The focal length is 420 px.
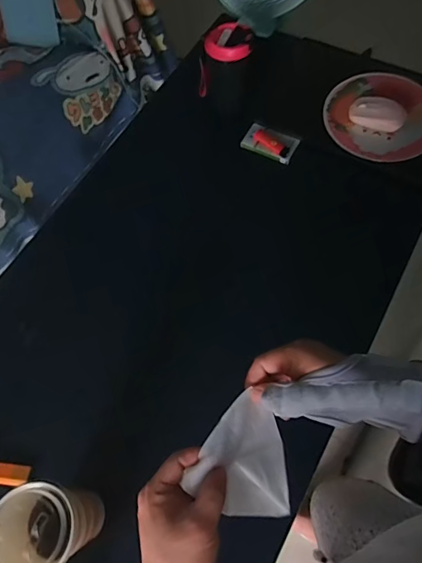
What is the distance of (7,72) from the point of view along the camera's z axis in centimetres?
132.6

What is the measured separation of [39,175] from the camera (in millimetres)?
1293

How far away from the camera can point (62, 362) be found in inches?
23.58

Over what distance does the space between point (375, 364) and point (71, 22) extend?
4.728ft

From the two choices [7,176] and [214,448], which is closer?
[214,448]

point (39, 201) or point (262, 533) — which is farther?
point (39, 201)

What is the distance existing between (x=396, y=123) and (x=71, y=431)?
73.7 centimetres

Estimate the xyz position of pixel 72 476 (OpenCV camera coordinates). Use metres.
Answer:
(-0.185, 0.261, 0.560)

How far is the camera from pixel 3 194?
47.39 inches

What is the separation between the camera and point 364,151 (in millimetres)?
755

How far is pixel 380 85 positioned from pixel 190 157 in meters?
0.395

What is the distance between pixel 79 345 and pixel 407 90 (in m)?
0.744

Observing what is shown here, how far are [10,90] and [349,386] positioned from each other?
1.379 metres

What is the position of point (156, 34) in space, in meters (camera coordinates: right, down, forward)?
(-0.191, -0.865, 1.466)

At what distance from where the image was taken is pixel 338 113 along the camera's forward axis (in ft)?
2.565

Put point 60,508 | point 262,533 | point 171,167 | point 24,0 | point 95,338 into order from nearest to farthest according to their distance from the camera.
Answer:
1. point 60,508
2. point 262,533
3. point 95,338
4. point 171,167
5. point 24,0

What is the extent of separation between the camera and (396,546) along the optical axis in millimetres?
468

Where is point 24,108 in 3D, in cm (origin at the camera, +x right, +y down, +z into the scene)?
(-56.0, -52.1, 126.0)

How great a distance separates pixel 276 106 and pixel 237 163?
19.0 centimetres

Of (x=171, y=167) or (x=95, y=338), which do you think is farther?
(x=171, y=167)

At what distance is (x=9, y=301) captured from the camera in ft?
2.247

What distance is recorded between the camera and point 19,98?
127.9cm

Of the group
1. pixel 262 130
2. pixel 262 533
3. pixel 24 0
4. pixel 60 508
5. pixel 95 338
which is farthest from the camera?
pixel 24 0
